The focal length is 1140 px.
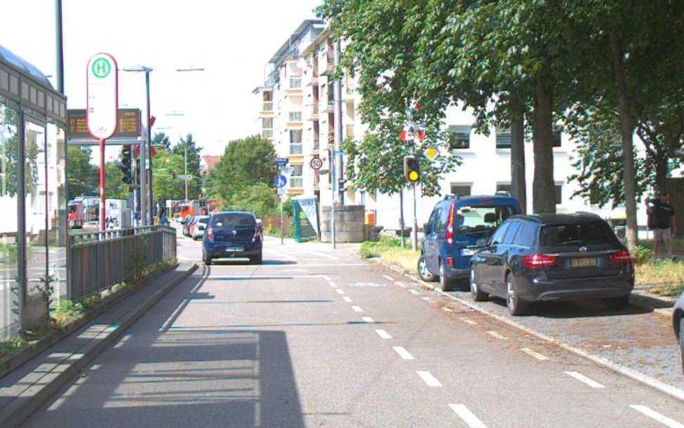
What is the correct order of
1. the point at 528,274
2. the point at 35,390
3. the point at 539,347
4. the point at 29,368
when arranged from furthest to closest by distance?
the point at 528,274, the point at 539,347, the point at 29,368, the point at 35,390

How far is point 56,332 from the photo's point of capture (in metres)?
12.0

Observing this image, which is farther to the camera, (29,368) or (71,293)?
(71,293)

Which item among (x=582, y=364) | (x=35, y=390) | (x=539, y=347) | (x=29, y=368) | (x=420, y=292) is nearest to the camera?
(x=35, y=390)

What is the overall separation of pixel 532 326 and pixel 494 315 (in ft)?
7.08

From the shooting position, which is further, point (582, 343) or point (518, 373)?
point (582, 343)

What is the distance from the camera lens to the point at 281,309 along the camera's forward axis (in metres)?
18.3

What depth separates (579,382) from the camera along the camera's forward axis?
1063 cm

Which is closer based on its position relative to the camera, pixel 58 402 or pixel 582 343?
pixel 58 402

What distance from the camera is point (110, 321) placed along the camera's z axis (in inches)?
577

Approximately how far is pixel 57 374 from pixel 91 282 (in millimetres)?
5694

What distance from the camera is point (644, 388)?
34.1ft

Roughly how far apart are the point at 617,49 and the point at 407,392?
16457 millimetres

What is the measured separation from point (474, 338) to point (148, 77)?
581 inches

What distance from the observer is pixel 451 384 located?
10423 millimetres

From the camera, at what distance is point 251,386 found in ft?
33.4

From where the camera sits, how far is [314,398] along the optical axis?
9.66m

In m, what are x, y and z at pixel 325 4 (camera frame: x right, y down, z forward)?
(-0.48, -5.62, 32.01)

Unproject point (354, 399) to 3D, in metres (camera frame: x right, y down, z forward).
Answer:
(0.11, 1.48, 9.54)

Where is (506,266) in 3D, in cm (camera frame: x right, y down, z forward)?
(238, 73, 1661)

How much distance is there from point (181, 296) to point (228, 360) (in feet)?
30.2

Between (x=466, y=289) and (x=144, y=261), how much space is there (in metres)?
6.44

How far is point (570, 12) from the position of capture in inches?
712
